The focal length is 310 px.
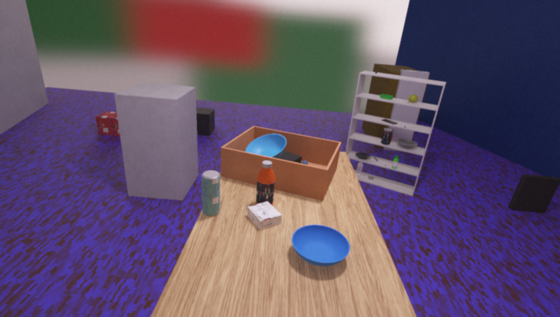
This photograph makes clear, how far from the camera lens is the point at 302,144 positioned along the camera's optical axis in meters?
1.339

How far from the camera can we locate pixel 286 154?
1285mm

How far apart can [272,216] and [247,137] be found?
51.7 centimetres

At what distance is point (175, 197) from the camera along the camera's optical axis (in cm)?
253.4

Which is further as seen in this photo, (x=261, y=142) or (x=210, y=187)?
(x=261, y=142)

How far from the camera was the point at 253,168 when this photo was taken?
3.664 feet

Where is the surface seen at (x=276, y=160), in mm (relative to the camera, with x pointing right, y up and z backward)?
(-13, -6, -1074)

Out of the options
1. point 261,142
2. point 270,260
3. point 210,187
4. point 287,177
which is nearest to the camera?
point 270,260

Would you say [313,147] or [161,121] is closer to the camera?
[313,147]

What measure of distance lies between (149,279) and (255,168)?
114.3 cm

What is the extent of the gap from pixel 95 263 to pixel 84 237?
0.986 feet

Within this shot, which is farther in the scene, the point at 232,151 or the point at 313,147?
the point at 313,147

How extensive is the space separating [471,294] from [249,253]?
1.727 metres

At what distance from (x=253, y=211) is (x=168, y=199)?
6.017 ft

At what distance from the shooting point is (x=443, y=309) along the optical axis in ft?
5.704

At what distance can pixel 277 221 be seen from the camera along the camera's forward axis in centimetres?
92.1

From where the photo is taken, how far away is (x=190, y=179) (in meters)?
2.722

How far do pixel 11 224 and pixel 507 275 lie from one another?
132.19 inches

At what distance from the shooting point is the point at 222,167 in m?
1.161

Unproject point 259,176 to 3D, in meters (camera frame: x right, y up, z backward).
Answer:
(-0.065, -0.055, -0.964)

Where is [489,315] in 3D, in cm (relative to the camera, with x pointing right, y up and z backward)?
(117.7, -88.0, -172.6)

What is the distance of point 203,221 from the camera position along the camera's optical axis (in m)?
0.910

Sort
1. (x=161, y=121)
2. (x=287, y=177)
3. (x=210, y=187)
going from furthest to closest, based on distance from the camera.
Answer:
(x=161, y=121) → (x=287, y=177) → (x=210, y=187)
